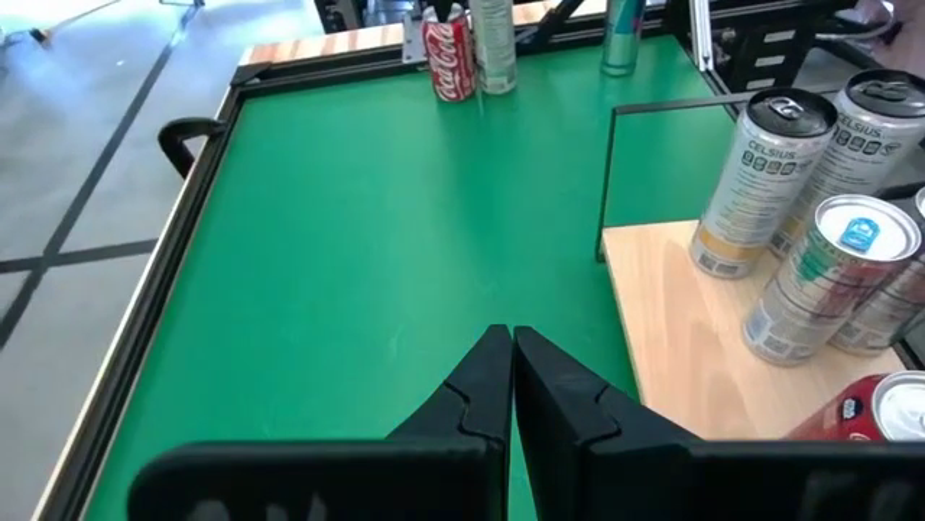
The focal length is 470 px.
Prompt: If this scene were split into depth-ordered layers for compositing, would the layer for the red can @ column 448, row 38 sit below the layer for the silver can @ column 869, row 333?
Response: yes

Prompt: Which way would a fan aimed from the red can @ column 448, row 38 at the silver can @ column 869, row 333 push the air, right or left as seen by the camera?
Response: right

Prompt: With only the camera's flash lighting them and equally reflective surfaces, which should I tell someone will look brighter, the silver can @ column 869, row 333 or the red can @ column 448, row 38?
Response: the silver can

Prompt: A tight bounding box around the red can @ column 448, row 38 must grow to also include the silver can @ column 869, row 333. Which side edge has to be pushed outward, the right or left one?
Response: right

Prompt: Which of the red can @ column 448, row 38 or the silver can @ column 869, row 333 leaves more empty space between itself and the bottom of the image?
Response: the red can

